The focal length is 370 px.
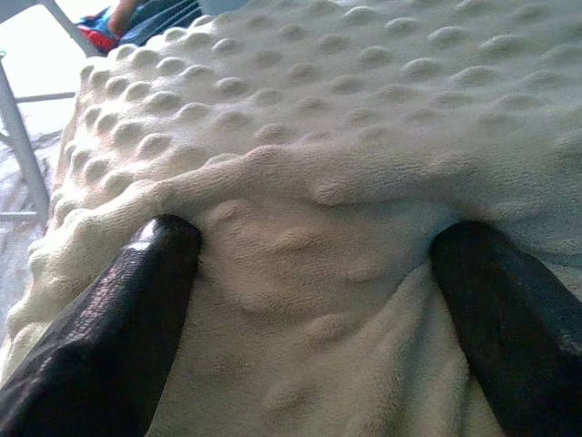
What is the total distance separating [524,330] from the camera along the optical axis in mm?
62

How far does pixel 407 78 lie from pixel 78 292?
4.50 inches

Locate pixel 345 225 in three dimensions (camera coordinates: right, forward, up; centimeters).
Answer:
(1.2, 8.8, -0.1)

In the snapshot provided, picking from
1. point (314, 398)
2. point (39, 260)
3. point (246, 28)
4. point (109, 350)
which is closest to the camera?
point (109, 350)

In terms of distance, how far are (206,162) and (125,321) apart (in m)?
0.056

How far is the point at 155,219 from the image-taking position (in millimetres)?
94

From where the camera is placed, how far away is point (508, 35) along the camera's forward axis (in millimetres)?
117

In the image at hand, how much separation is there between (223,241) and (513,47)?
10.5 cm

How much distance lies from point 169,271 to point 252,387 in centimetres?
3.3

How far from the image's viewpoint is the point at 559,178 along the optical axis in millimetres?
79

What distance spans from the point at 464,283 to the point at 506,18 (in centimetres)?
9.8

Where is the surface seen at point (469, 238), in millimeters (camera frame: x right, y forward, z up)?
(38, 81, -4)

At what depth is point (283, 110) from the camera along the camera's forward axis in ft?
0.384

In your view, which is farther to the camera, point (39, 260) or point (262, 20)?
point (262, 20)

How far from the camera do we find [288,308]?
0.089m

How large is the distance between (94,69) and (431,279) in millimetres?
176

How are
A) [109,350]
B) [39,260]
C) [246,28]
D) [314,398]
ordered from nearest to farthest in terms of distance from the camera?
[109,350] → [314,398] → [39,260] → [246,28]

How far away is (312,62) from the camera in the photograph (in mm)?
131

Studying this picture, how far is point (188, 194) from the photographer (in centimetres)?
9.6

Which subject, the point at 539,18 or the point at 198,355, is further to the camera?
the point at 539,18

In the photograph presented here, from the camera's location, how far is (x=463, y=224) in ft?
0.282

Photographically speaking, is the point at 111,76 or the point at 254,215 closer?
the point at 254,215

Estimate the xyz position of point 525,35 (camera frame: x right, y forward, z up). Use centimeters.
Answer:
(7.2, 11.6, 5.8)
